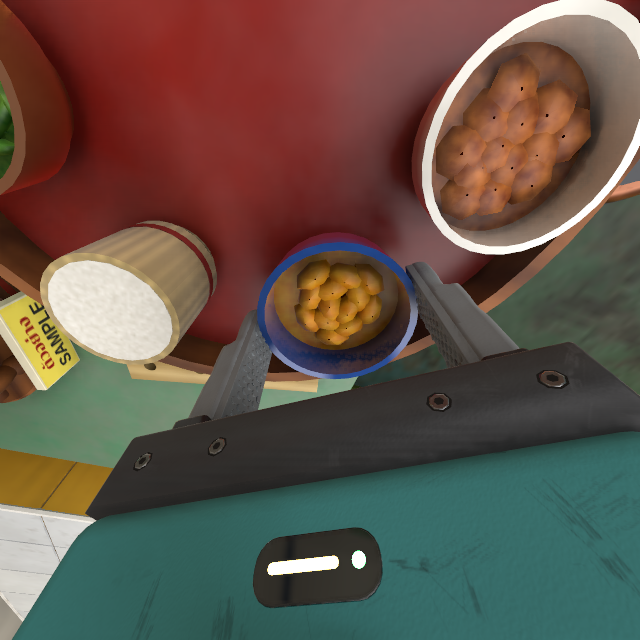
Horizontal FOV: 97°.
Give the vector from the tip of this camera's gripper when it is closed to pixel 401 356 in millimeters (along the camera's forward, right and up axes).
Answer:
(29, 44, -33)

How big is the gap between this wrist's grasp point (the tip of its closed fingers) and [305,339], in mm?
31

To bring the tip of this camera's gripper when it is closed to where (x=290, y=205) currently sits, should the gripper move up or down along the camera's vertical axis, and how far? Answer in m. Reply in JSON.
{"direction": "up", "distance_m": 0.054}

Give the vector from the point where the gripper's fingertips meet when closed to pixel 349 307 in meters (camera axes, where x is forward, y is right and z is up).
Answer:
(-0.004, 0.007, -0.003)

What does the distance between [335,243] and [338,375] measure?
0.07 meters

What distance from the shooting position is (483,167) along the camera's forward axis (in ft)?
0.39

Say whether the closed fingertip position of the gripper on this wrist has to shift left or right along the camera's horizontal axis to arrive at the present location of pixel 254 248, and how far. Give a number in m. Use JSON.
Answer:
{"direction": "left", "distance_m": 0.048}

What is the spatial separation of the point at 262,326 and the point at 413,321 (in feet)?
0.24

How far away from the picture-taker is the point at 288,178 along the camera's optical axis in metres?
0.15

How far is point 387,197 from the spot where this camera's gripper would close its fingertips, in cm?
6.4

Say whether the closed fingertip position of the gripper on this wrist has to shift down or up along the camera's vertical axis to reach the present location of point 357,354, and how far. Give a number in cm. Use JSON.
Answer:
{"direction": "down", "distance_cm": 3.0}

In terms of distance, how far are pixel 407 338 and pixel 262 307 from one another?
0.243ft

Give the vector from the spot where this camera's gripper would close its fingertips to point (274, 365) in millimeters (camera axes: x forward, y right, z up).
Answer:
(43, -40, -41)

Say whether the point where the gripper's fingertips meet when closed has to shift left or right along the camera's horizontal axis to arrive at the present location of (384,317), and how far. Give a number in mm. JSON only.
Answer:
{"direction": "right", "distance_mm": 28}

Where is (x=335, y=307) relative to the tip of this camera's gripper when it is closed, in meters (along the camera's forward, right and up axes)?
(-0.004, 0.000, -0.003)

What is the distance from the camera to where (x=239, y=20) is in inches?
4.58

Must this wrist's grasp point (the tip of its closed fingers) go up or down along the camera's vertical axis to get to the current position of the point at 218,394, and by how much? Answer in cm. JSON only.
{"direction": "down", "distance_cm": 3.6}

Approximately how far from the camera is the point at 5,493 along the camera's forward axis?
0.55 metres

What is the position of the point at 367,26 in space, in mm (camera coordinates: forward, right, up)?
(117, 20, 123)

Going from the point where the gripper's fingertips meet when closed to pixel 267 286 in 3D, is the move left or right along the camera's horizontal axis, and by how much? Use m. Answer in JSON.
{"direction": "left", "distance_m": 0.032}
